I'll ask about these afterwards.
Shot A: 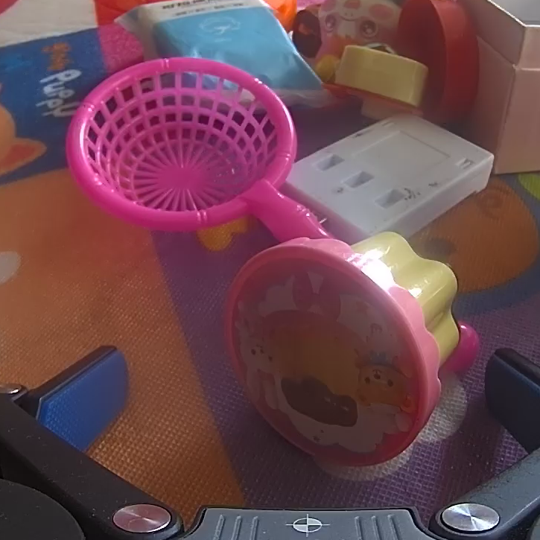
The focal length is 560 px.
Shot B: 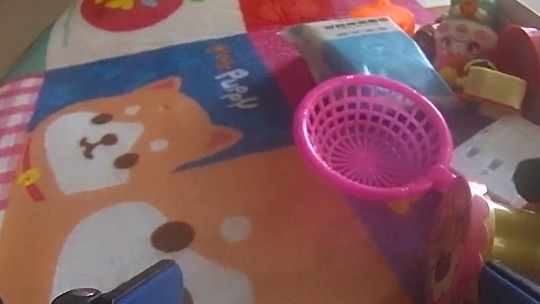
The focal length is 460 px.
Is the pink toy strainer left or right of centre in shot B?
Right.
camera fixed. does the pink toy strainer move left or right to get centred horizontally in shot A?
Right.
